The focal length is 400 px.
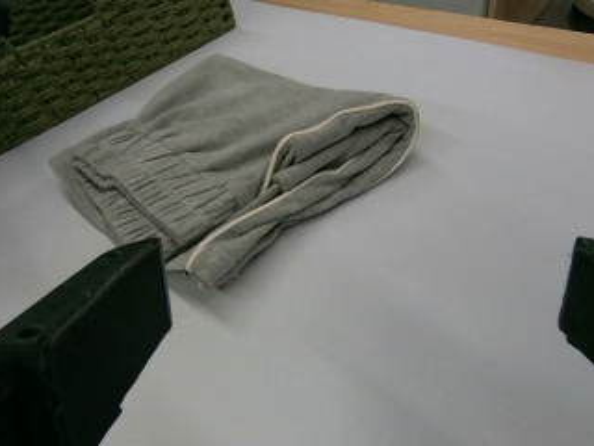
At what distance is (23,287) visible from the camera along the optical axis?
27.4cm

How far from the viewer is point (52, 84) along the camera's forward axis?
407 millimetres

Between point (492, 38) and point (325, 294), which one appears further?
point (492, 38)

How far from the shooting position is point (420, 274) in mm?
216

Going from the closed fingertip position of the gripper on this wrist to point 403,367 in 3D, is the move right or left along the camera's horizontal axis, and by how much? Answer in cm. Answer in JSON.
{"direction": "right", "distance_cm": 3.3}

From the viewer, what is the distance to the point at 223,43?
1.585ft

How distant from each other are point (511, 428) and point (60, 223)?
315 millimetres

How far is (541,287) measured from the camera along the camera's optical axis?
0.195 metres

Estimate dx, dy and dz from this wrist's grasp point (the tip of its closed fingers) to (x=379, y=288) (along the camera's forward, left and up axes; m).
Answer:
(0.104, -0.028, -0.029)

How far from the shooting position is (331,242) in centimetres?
24.4

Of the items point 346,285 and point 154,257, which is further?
point 346,285

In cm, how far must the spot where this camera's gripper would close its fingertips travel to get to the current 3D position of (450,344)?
10.7

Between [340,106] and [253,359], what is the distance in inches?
6.90

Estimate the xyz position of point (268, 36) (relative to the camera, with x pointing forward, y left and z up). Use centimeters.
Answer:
(47.5, 3.3, 21.9)

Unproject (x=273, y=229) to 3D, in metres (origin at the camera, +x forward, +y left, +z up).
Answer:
(0.249, 0.014, -0.004)

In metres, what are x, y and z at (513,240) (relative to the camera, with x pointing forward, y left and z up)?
(0.217, -0.121, -0.010)

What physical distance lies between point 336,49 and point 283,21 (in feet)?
0.394

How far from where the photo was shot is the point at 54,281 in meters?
0.270

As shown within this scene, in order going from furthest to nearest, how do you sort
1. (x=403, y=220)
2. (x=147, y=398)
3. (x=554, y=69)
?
(x=554, y=69)
(x=403, y=220)
(x=147, y=398)

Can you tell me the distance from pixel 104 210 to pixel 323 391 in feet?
0.575

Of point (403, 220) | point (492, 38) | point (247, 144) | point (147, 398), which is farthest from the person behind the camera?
point (492, 38)

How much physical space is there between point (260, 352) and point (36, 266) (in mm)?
180

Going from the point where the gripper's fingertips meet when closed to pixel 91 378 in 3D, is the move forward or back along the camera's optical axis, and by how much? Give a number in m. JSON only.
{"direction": "back", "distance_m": 0.045}

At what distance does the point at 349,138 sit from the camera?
25.6cm

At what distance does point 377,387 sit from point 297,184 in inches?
4.95

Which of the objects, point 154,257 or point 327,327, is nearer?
point 154,257

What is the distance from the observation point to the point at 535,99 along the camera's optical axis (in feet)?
0.968
